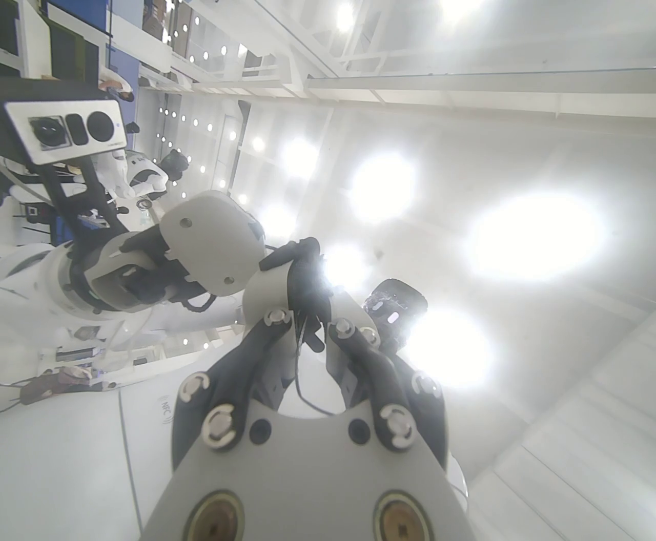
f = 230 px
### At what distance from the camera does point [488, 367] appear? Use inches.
Roughly 136.0 inches from the viewpoint.

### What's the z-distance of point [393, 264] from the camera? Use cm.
It's 408.9 centimeters away.

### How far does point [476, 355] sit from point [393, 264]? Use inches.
Roughly 73.2 inches.

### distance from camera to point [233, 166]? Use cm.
Roughly 595.4 centimeters from the viewpoint.

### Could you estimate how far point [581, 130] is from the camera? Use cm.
Maybe 255.2 centimeters.

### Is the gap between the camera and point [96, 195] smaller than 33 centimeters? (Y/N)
Y

